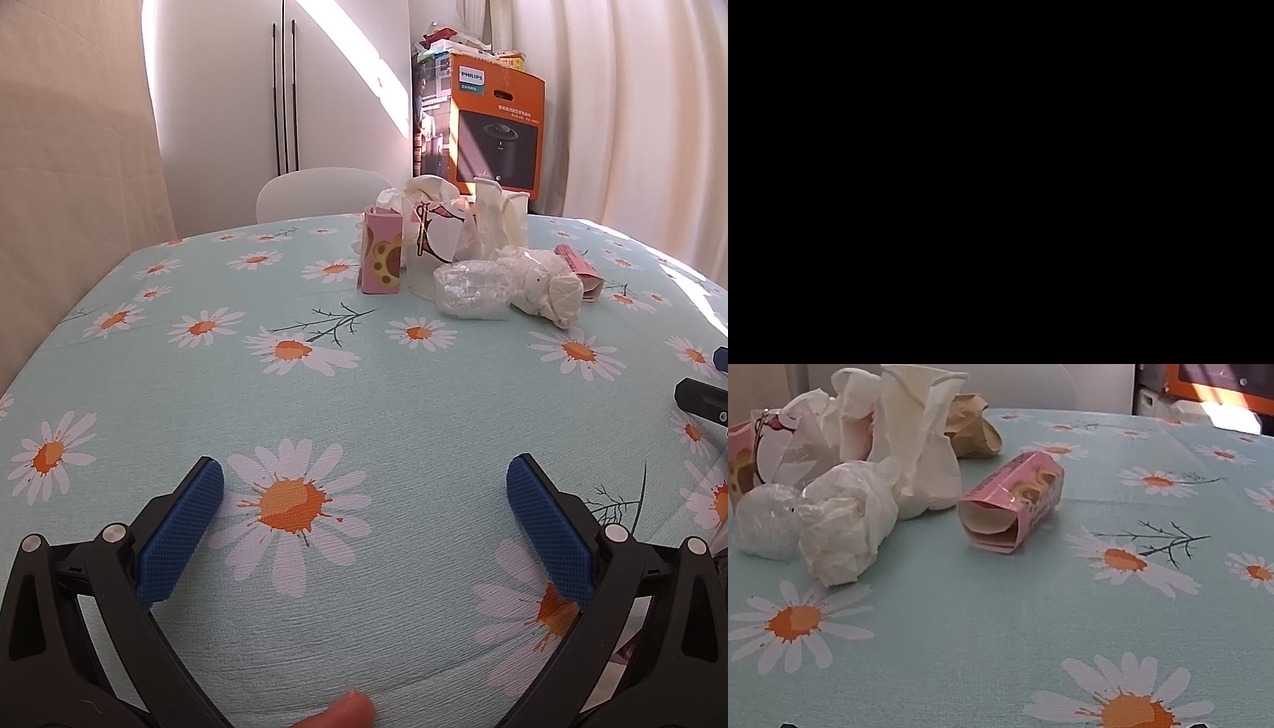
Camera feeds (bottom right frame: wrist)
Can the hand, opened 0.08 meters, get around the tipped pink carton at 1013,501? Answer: Yes
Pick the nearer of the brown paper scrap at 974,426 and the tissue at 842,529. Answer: The tissue
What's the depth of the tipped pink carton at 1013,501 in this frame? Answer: 0.201 meters
